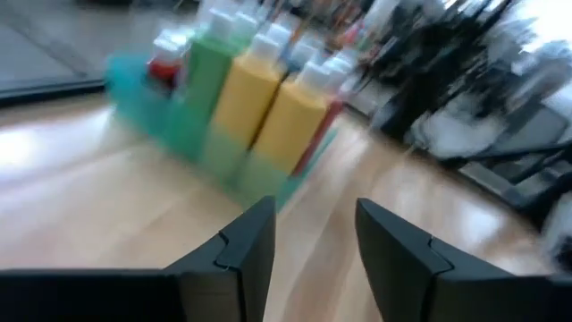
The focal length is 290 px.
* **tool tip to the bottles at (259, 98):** 0.19 m
